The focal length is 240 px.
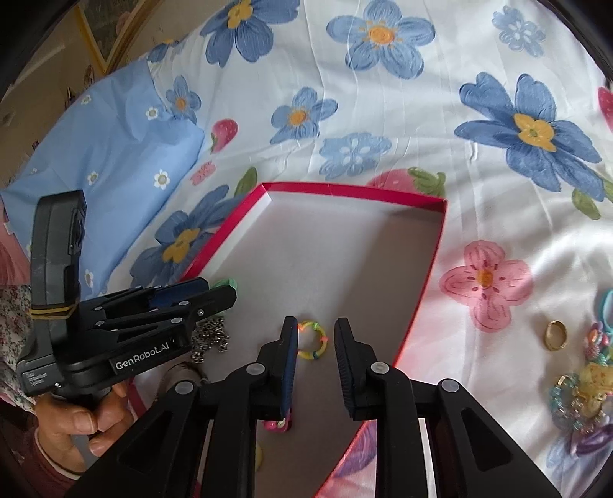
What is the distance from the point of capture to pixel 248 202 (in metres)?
0.266

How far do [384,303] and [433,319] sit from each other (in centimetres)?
3.8

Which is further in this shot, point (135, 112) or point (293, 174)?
point (135, 112)

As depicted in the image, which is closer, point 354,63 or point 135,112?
point 354,63

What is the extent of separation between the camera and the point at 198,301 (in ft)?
0.497

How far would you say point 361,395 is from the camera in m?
0.069

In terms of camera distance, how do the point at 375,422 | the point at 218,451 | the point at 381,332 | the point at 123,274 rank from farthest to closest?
the point at 123,274
the point at 381,332
the point at 375,422
the point at 218,451

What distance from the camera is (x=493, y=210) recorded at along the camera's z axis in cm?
17.4

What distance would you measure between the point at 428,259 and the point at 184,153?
63.1cm

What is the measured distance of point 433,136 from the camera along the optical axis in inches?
10.54

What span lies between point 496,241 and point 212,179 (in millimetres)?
508

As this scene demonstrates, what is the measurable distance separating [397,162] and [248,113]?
376 millimetres

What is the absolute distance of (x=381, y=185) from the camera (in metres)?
0.260

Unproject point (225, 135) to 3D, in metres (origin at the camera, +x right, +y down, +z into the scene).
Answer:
(-0.219, -0.323, 0.511)

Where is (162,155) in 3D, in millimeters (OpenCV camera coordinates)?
(-389, -280, 481)

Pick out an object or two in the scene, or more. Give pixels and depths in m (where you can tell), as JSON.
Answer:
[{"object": "flowered bedsheet", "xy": [421, 114], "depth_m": 0.294}, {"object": "yellow multicoloured bead ring", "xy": [312, 340]}]

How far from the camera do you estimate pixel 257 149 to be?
433 mm

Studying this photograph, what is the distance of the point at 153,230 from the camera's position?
0.443 m
